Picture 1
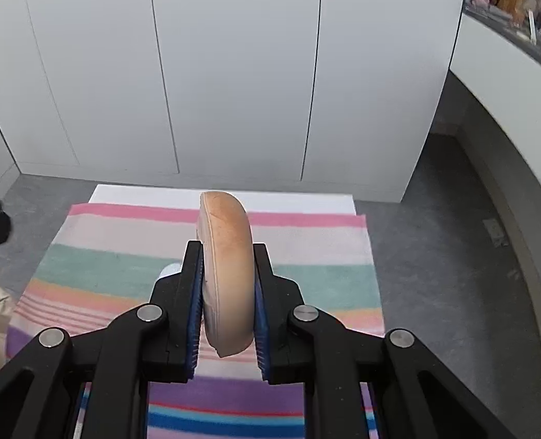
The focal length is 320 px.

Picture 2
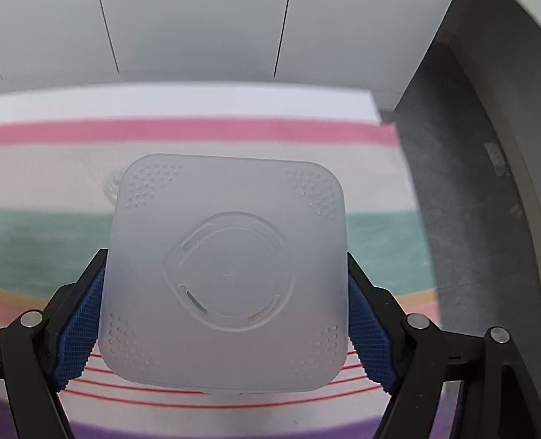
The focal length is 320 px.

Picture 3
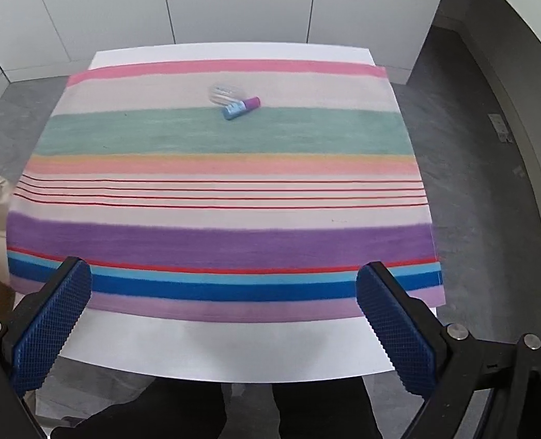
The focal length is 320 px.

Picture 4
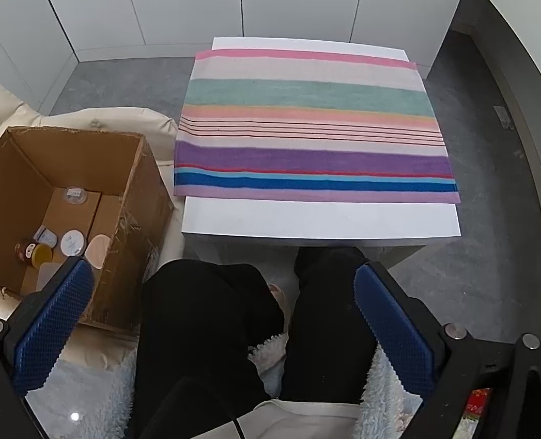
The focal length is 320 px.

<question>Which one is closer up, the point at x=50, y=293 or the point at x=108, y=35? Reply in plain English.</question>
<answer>The point at x=50, y=293, by the look of it.</answer>
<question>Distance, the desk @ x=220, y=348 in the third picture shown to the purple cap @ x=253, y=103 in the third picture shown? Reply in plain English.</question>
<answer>approx 0.338 metres</answer>
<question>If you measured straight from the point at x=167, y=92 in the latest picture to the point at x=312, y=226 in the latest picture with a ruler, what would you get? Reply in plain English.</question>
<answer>Straight line: 1.012 metres.</answer>
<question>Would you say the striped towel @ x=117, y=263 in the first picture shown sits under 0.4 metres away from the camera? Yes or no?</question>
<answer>No.</answer>
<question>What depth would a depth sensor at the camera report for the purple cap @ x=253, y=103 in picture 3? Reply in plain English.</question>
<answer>Looks like 0.447 metres.</answer>
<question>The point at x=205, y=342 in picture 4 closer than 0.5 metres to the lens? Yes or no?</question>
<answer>Yes.</answer>
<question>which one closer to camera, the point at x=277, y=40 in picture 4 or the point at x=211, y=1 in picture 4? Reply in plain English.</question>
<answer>The point at x=277, y=40 in picture 4, I think.</answer>
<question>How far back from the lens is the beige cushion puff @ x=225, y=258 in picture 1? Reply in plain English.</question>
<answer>0.095 metres from the camera.</answer>
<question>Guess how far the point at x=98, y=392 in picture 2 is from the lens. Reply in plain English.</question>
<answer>I'd estimate 0.205 metres.</answer>
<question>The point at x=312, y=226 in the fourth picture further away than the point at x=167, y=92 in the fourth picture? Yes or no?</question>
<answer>No.</answer>
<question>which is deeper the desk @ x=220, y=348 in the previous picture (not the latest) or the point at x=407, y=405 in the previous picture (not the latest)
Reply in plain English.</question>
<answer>The point at x=407, y=405 in the previous picture (not the latest) lies farther out.</answer>
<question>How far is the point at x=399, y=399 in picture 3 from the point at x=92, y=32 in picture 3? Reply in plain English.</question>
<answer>The distance is about 1.546 metres.</answer>
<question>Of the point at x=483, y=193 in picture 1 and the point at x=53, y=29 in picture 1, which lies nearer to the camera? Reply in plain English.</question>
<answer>The point at x=53, y=29 in picture 1 is closer to the camera.</answer>
